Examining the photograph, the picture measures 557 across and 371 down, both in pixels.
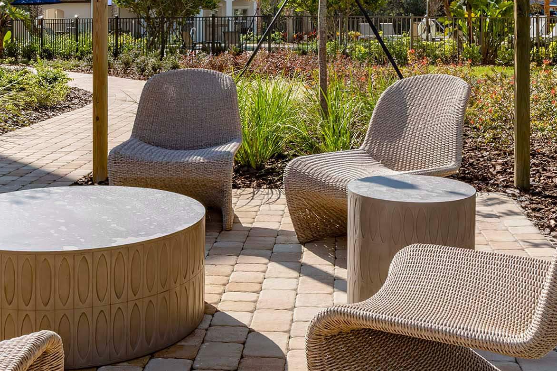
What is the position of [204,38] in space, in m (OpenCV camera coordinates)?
(-2.18, -4.34, 23.76)

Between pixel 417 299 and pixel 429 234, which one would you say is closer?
pixel 417 299

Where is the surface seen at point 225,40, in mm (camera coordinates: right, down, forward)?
(-1538, -4202, 23300)

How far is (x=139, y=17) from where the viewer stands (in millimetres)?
19981

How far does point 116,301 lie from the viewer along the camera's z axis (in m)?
3.23

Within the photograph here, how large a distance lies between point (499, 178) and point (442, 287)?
433 centimetres

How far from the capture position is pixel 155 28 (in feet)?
65.5

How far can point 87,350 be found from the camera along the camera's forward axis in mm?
3211

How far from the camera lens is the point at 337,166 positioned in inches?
194

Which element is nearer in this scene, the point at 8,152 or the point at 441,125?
the point at 441,125

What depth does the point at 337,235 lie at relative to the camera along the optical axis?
5.17m

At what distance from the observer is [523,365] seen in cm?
335

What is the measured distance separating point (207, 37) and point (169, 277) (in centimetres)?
2071

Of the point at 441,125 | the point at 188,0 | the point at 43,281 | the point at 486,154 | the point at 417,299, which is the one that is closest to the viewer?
the point at 417,299

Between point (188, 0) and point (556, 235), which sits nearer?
point (556, 235)

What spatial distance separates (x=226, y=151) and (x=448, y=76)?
1.52m

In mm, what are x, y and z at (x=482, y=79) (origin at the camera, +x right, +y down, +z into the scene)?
(2382, -1244, 9560)

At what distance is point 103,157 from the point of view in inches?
244

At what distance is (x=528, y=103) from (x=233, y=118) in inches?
86.9

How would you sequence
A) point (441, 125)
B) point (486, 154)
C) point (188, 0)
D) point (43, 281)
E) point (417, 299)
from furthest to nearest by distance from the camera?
point (188, 0) > point (486, 154) > point (441, 125) > point (43, 281) > point (417, 299)

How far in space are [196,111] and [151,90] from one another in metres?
0.36

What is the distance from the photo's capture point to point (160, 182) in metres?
5.26

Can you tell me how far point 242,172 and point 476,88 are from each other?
9.91ft
